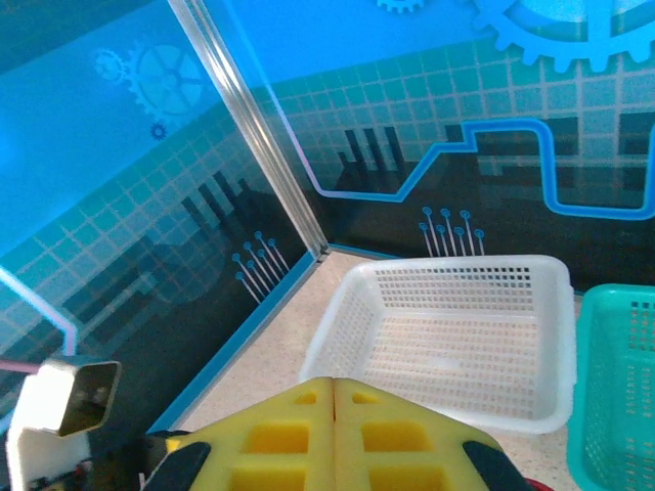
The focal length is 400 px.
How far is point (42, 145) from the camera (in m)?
0.59
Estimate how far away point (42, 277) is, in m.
0.61
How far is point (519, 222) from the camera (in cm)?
62.5
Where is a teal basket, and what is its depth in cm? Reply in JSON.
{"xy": [610, 452], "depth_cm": 45.1}
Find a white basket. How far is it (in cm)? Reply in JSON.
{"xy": [465, 337], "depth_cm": 63.9}
